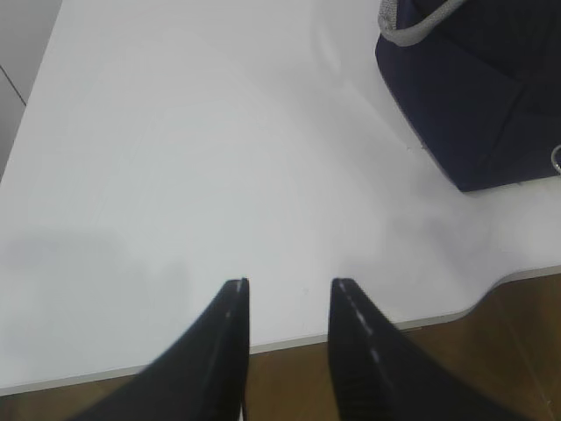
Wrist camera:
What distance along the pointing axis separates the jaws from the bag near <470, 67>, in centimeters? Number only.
25.3

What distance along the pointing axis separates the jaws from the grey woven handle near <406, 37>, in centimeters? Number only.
29.0

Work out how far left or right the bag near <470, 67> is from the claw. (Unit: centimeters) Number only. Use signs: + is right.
+14.4

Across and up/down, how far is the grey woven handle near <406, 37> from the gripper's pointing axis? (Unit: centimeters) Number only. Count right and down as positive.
+10.2, -6.6

